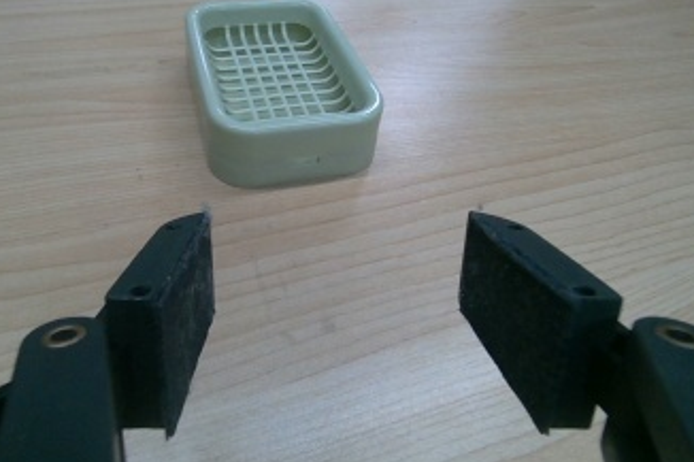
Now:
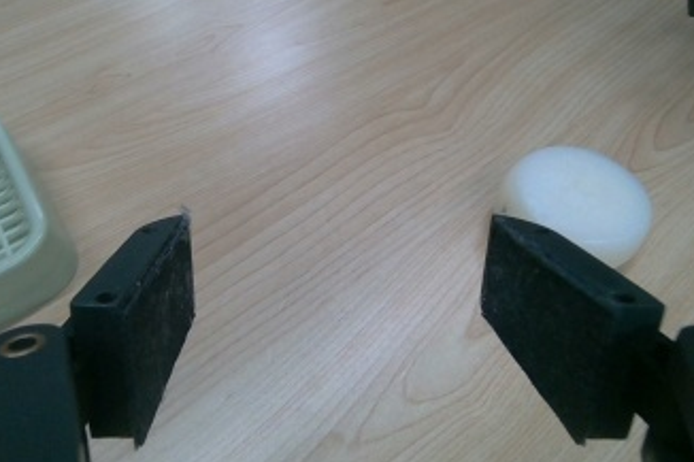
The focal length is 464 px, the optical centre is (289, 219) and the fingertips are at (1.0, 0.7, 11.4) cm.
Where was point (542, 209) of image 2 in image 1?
out of view
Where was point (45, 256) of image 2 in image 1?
[361, 132]
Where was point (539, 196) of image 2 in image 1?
out of view
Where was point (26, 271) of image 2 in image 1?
[344, 135]
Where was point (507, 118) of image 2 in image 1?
out of view
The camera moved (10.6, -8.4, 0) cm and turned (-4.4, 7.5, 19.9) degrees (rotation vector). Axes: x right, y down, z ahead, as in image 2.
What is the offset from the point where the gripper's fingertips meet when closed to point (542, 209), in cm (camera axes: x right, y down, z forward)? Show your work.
Match in image 1: out of view, so can't triangulate
Depth ≈ 21.1 cm
Right of the camera = (x - centre x) × depth / focal length = (542 - 289) × 21.1 / 464 = 11.5 cm
Down from the camera = (y - centre y) × depth / focal length = (209 - 219) × 21.1 / 464 = -0.5 cm
Offset = (right, down, depth) - fingertips = (11.5, -0.5, 21.1) - (1.0, 0.7, 11.4) = (10.5, -1.2, 9.7) cm
Would closing now pinch that exact spot? no
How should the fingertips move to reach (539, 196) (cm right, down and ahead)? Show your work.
Match in image 1: out of view, so can't triangulate
Depth ≈ 21.5 cm
Right of the camera = (x - centre x) × depth / focal length = (539 - 289) × 21.5 / 464 = 11.6 cm
Down from the camera = (y - centre y) × depth / focal length = (196 - 219) × 21.5 / 464 = -1.1 cm
Offset = (right, down, depth) - fingertips = (11.6, -1.1, 21.5) - (1.0, 0.7, 11.4) = (10.6, -1.8, 10.1) cm
Would closing now pinch that exact spot? no
